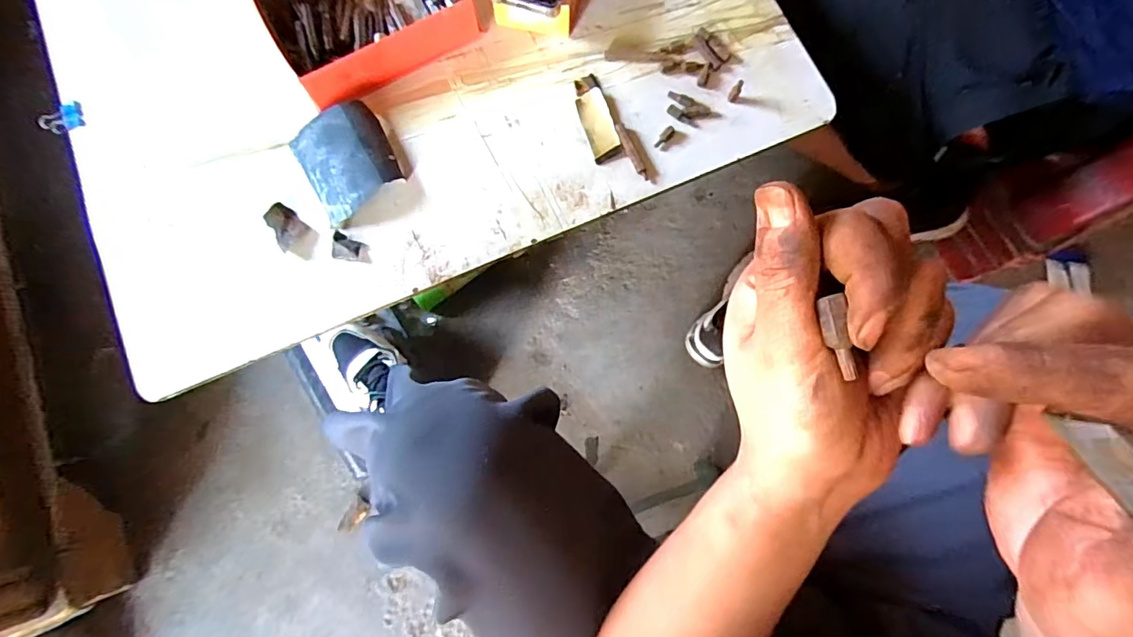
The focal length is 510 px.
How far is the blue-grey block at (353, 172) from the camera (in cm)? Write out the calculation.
Opposite edges: (323, 110), (369, 199)
Actual size ≈ 10.5 cm
Size in the image = √((369 − 323)² + (199 − 110)²) = 100 px
Depth = focal length × actual size / size in the image = 510 × 10.5 / 100 = 53.5 cm
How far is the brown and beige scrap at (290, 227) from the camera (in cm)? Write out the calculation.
Opposite edges: (265, 211), (312, 257)
Actual size ≈ 6.7 cm
Size in the image = √((312 − 265)² + (257 − 211)²) = 66 px
Depth = focal length × actual size / size in the image = 510 × 6.7 / 66 = 51.8 cm
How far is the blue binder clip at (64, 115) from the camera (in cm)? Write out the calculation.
Opposite edges: (37, 125), (82, 107)
Actual size ≈ 5.0 cm
Size in the image = √((82 − 37)² + (125 − 107)²) = 48 px
Depth = focal length × actual size / size in the image = 510 × 5.0 / 48 = 53.1 cm
